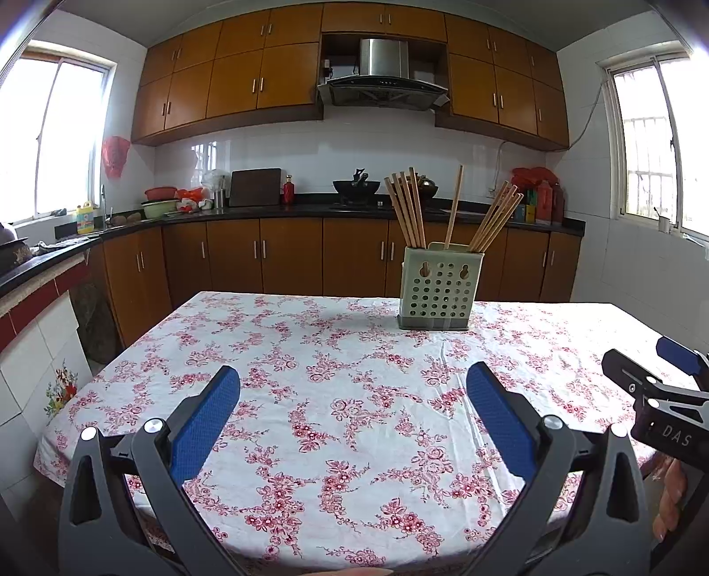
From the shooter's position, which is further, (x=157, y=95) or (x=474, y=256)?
(x=157, y=95)

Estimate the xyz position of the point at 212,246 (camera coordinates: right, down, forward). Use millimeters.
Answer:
(-895, -263, 1560)

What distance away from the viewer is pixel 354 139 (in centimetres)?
188.3

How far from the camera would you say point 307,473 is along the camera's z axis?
0.193 meters

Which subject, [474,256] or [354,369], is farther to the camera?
[474,256]

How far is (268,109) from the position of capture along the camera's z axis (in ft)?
4.933

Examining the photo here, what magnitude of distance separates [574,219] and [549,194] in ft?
1.017

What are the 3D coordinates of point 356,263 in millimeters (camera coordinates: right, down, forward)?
(17, -145, 1608)

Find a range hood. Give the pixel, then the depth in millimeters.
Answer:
(383, 80), 1342 millimeters

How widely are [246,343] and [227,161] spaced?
2089mm

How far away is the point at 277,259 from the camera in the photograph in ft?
5.227

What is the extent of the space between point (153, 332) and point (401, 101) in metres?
2.045

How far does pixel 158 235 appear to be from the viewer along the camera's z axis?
148.9 cm

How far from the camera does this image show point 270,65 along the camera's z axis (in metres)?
1.352

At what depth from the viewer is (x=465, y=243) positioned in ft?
5.152

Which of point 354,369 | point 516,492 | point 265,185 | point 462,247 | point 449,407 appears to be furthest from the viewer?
point 265,185

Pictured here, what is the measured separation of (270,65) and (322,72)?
38.9 cm

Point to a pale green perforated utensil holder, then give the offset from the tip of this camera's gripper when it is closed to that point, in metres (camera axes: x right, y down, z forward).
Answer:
(438,293), offset (0.140, -0.026, 0.309)

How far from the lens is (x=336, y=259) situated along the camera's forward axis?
1600 mm
